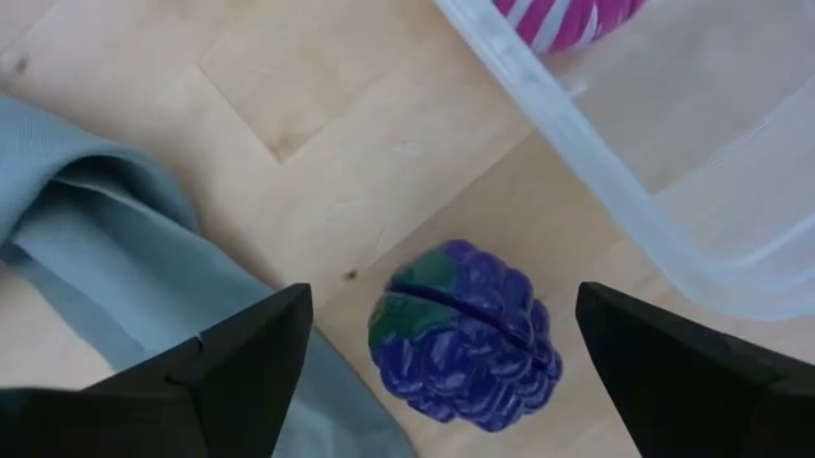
How should I move — left/right, up/down — so the gripper aims at the tupperware at column 662, row 202? Answer in a sentence. -> Shift 7.5 centimetres to the right and 1.8 centimetres up.
How far laterally do the gripper fingers have to travel to be aligned with the grey cloth at column 115, row 242? Tell me briefly. -> Approximately 10.2 centimetres to the left.
Measured only along the gripper's pointing direction, how far away from the fingertips is the tupperware at column 662, row 202? Answer in a sentence. -> It's 3.7 centimetres.
Would the grey cloth at column 115, row 242 remain out ahead of the end effector after it moves 4 centimetres forward? Yes or no? -> No
by how far is the grey cloth at column 115, row 242 above or below the gripper axis in the wrist cam image
Answer in a sentence. -> Moving 0.9 centimetres up aligns it.
